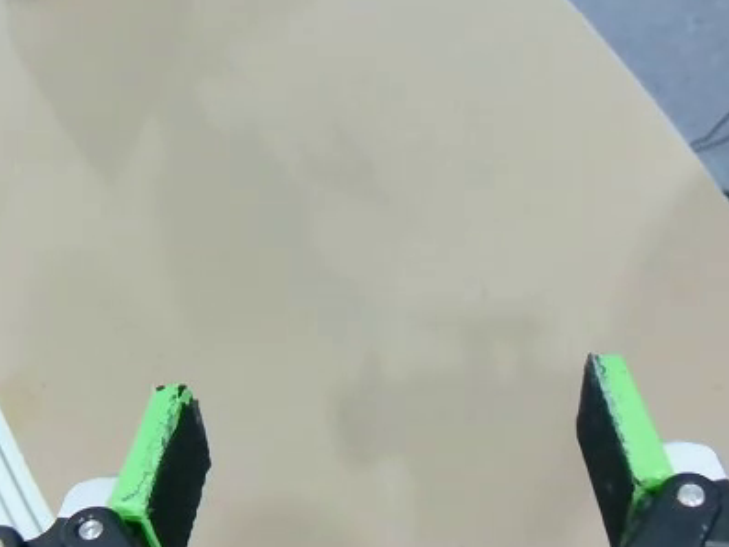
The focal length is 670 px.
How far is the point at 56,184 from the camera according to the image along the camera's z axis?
0.533 metres

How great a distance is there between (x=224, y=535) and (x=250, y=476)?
2.03 inches

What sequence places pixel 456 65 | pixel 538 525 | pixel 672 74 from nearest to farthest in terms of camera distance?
pixel 538 525 → pixel 456 65 → pixel 672 74

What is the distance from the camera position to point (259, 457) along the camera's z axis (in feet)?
1.572

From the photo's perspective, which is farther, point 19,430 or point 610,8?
point 610,8

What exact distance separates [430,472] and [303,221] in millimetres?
211

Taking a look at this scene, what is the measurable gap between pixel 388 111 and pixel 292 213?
111 millimetres

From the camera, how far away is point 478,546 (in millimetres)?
454

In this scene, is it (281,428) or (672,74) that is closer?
(281,428)

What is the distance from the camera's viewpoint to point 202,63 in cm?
53.7

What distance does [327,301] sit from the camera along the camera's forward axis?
1.620 ft

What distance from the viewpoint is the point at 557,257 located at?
48.3 cm

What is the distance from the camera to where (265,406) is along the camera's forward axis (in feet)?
1.592

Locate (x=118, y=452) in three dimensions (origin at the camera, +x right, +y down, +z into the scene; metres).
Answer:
(-0.192, 0.144, 0.489)

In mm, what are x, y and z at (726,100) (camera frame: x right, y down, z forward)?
(883, -404, 1412)

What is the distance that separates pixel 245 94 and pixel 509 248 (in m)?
0.246

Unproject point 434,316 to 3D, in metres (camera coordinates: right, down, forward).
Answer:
(0.051, 0.032, 0.484)

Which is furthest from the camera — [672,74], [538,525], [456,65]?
[672,74]

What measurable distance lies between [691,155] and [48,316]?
543 mm

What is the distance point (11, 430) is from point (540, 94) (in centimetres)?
51.9

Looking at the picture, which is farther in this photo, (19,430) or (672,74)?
(672,74)

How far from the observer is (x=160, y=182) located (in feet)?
1.715

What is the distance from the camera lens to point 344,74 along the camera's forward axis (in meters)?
0.522
